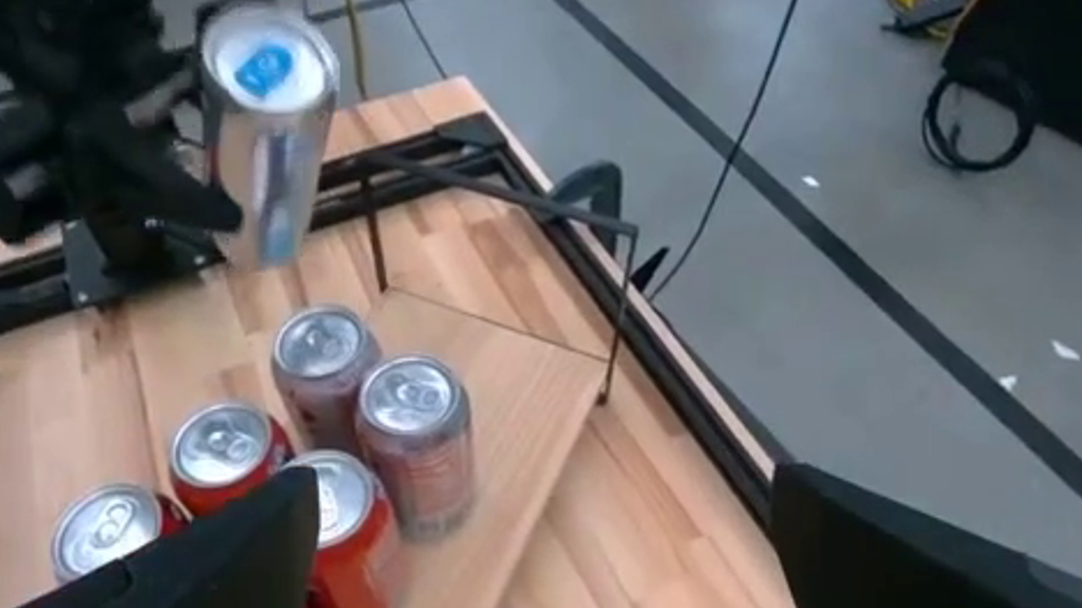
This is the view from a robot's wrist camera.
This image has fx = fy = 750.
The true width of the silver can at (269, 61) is 2.0 inches.
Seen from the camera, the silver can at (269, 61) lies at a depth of 12.0 inches.
